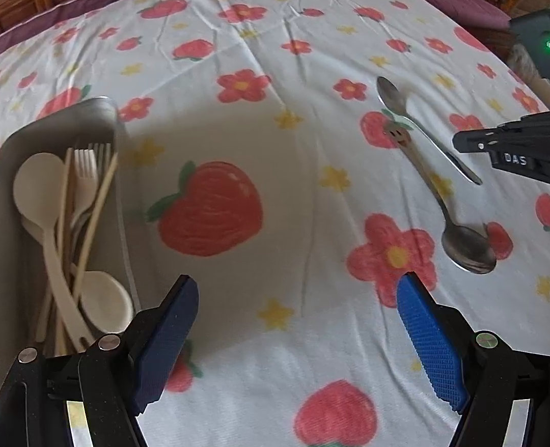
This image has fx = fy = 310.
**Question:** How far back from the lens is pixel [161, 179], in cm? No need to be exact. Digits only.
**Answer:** 23

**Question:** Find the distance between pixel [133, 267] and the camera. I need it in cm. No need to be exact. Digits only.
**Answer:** 15

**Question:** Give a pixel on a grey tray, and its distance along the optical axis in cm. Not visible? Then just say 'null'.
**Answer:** [55, 124], 20 cm

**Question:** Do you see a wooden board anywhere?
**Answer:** No.

